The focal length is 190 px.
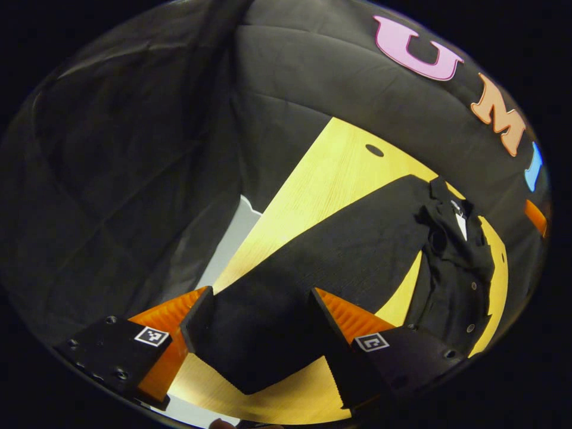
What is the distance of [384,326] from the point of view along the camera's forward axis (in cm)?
7.8

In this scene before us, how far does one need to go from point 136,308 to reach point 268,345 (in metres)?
0.619

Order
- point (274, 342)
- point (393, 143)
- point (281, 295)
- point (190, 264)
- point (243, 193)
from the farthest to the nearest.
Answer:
point (243, 193) > point (190, 264) > point (393, 143) > point (281, 295) > point (274, 342)

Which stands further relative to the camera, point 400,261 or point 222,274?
point 400,261

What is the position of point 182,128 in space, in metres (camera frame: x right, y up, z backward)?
(-0.260, 0.254, -0.385)

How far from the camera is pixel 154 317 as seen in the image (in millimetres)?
71

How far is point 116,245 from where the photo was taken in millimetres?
307

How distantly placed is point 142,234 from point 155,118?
0.338m

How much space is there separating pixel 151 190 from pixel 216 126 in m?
0.325

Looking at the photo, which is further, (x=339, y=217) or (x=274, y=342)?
(x=339, y=217)

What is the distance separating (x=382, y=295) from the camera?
0.177 metres

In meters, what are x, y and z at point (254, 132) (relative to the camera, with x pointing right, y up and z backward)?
(-0.114, 0.364, -0.665)

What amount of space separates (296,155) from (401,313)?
66.8cm

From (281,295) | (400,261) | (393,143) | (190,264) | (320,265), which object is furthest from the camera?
(190,264)

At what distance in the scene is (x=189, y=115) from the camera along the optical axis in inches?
15.19

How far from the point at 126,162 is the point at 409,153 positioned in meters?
0.806

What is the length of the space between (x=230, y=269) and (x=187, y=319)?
0.084 meters

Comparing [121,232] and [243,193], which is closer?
[121,232]

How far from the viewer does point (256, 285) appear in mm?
155

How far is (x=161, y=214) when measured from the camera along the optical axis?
44.8cm

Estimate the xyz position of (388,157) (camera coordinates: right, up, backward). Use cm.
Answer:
(26.5, 16.3, -41.3)

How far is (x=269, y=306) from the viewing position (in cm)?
14.2

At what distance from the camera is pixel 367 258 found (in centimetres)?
20.4
